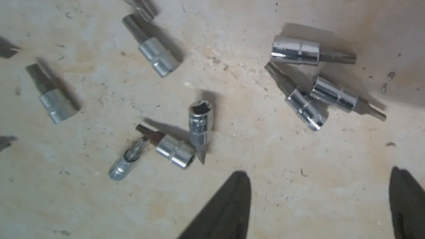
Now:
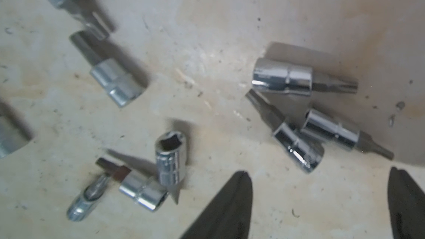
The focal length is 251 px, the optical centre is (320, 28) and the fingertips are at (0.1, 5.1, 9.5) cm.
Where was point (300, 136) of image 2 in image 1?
[309, 101]
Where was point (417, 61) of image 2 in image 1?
[404, 37]
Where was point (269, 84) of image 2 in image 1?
[285, 55]
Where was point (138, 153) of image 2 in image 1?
[171, 121]
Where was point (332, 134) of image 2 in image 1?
[335, 97]
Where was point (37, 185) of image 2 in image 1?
[80, 152]
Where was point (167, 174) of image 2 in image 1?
[198, 134]
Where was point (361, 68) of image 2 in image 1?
[359, 43]
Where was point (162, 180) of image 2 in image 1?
[193, 140]
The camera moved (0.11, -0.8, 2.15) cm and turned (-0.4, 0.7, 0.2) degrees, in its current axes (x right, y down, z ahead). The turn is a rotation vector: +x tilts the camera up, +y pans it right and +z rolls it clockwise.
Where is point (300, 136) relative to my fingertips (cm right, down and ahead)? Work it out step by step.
In image 1: (309, 101)
Lens distortion: small
Without the rotation = (309, 101) rotated by (0.4, -0.7, -0.2) degrees = (306, 99)
Disparity in y = 99 - 136 = -37 px
Pixels from centre = 99 - 28 = 71 px
Depth = (focal length * move down - pixels from centre * move ahead) / disparity = (251 * (-0.8) - 71 * 2.15) / (-37) = (-200.8 - 152.65) / (-37) = -353.45 / (-37) = 9.6 cm
Right of the camera: about -0.8 cm
Down from the camera: about 3.8 cm
Offset = (right, down, depth) - fingertips = (-0.8, 3.8, 9.6) - (0.1, 5.1, 9.5) = (-0.9, -1.3, 0.1) cm
Is that point where the fingertips would close? maybe
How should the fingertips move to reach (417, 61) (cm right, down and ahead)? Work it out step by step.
In image 1: (404, 37)
Lens distortion: small
Without the rotation = (404, 37) rotated by (0.4, -0.7, -0.2) degrees = (401, 35)
Disparity in y = 35 - 61 = -26 px
Pixels from centre = 35 - 28 = 7 px
Depth = (focal length * move down - pixels from centre * move ahead) / disparity = (251 * (-0.8) - 7 * 2.15) / (-26) = (-200.8 - 15.05) / (-26) = -215.85 / (-26) = 8.3 cm
Right of the camera = (x - centre x) * depth / focal length = (417 - 320) * 8.3 / 251 = 3.2 cm
Down from the camera = (y - centre y) * depth / focal length = (61 - 28) * 8.3 / 251 = 1.1 cm
Offset = (right, down, depth) - fingertips = (3.2, 1.1, 8.3) - (0.1, 5.1, 9.5) = (3.1, -4.0, -1.2) cm
Is that point where the fingertips would close? no
